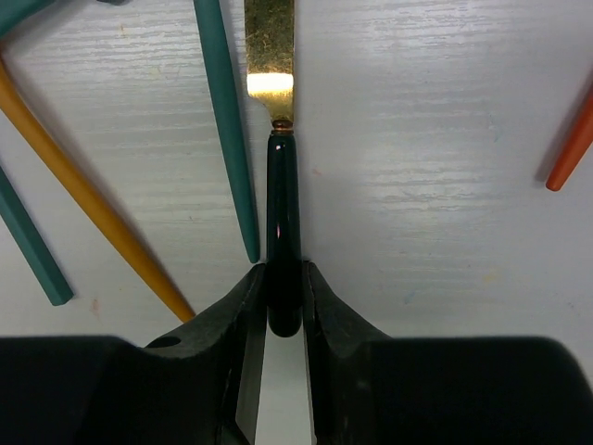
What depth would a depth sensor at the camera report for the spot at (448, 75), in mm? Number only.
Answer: 120
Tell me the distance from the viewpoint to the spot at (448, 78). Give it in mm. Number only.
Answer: 120
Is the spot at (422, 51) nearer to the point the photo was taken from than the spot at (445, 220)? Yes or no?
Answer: Yes
